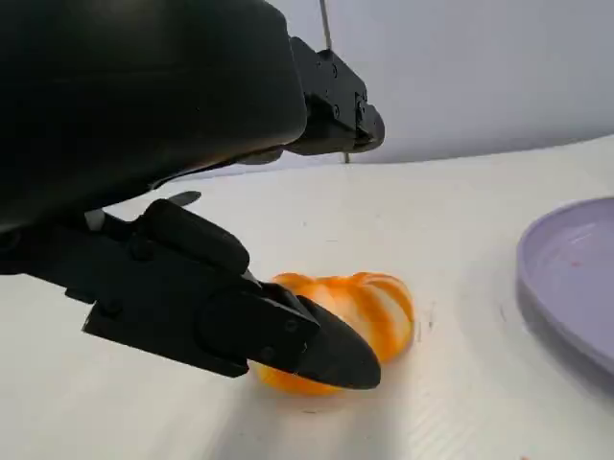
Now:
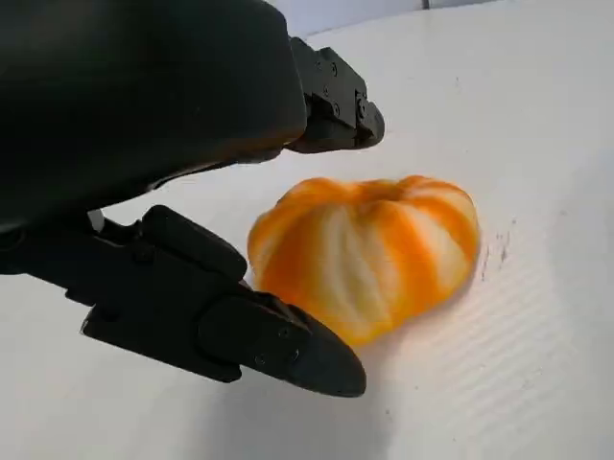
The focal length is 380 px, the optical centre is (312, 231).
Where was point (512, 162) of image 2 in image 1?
[425, 265]
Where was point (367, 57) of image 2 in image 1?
[307, 193]
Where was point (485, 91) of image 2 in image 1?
[399, 219]
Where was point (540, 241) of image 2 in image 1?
[452, 313]
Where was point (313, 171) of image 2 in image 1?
[274, 273]
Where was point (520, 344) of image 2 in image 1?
[452, 379]
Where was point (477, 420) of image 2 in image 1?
[433, 431]
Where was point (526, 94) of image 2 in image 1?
[426, 222]
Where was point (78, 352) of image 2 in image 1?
[45, 441]
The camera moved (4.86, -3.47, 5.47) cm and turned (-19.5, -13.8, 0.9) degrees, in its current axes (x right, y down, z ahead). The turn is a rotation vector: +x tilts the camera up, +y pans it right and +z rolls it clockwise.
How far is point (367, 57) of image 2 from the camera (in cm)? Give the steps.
Match in image 1: (307, 193)
Lens distortion: small
Corrected for the turn = (307, 193) rotated by (19.5, 13.8, -0.9) degrees = (403, 48)
Disparity in x = 403 − 367 = 36 px
Pixels from centre = 403 − 312 = 91 px
Depth = (focal length × move right − pixels from centre × move ahead) / disparity = (380 × 4.86 − 91 × 5.47) / 36 = (1846.8 − 497.77) / 36 = 1349.03 / 36 = 37.5 cm
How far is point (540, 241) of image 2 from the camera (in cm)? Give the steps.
Match in image 1: (452, 313)
Lens distortion: small
Corrected for the turn = (452, 313) rotated by (19.5, 13.8, -0.9) degrees = (566, 180)
Disparity in y = 180 − 241 = -61 px
Pixels from centre = 180 − 231 = -51 px
Depth = (focal length × move down − pixels from centre × move ahead) / disparity = (380 × (-3.47) − (-51) × 5.47) / (-61) = (-1318.6 − (-278.97)) / (-61) = -1039.63 / (-61) = 17.0 cm
